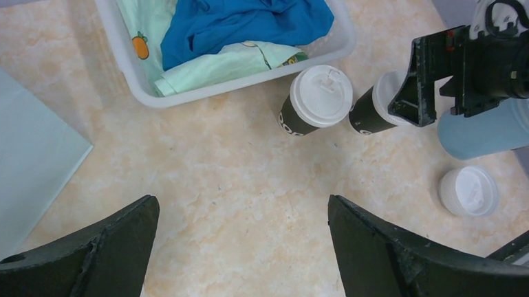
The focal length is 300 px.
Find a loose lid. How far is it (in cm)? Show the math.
Location: (470, 191)
Opposite edges: (439, 191), (498, 191)
Apparent size = 498 - 439 = 59 px
Real size ≈ 10.3 cm
Distance = focal length · real size / apparent size = 300 · 10.3 / 59 = 52.4 cm
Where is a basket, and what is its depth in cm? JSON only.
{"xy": [242, 82], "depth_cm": 40.6}
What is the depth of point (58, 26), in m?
0.475
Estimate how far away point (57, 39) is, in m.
0.471
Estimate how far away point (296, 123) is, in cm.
45.2
